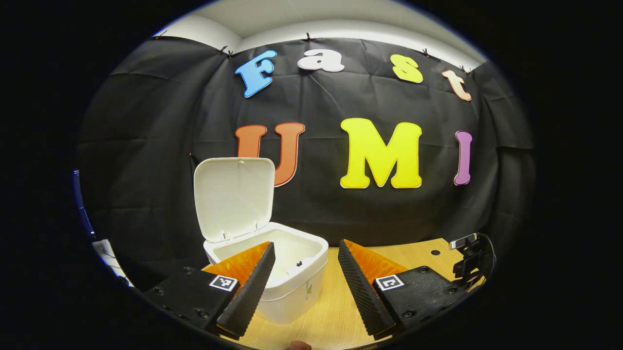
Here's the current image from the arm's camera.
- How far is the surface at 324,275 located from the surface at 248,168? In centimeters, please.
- A string stretched from the surface at 324,275 to the surface at 248,168 would measure 48.7 centimeters.
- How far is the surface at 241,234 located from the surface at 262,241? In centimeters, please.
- A string stretched from the surface at 241,234 to the surface at 262,241 would measure 5.7 centimeters.
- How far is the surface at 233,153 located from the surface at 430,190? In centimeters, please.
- A string stretched from the surface at 233,153 to the surface at 430,190 would measure 88.1 centimeters.
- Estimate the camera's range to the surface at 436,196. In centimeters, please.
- The depth of the surface at 436,196 is 53.5 centimeters.
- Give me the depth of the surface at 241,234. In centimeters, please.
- Relative to the camera, the surface at 241,234 sits at a depth of 30.3 centimeters.
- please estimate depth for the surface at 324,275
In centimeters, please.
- The surface at 324,275 lies at roughly 46.3 centimeters from the camera.
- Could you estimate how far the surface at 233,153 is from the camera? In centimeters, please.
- Seen from the camera, the surface at 233,153 lies at a depth of 60.1 centimeters.
